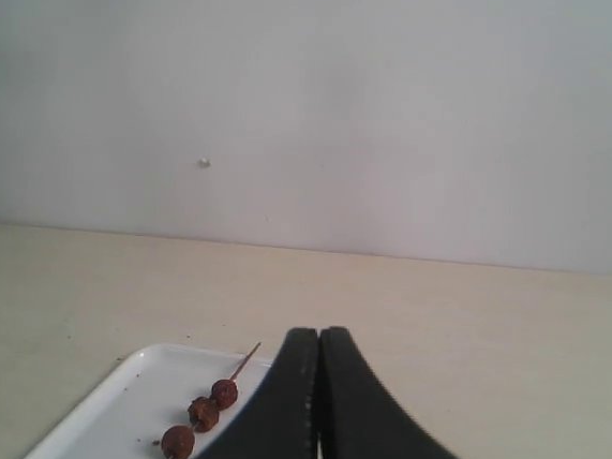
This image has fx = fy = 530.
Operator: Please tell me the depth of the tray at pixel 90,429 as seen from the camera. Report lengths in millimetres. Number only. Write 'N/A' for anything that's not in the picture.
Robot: 463
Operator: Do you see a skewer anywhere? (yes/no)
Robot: yes
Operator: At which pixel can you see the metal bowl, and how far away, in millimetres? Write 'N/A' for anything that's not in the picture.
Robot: N/A
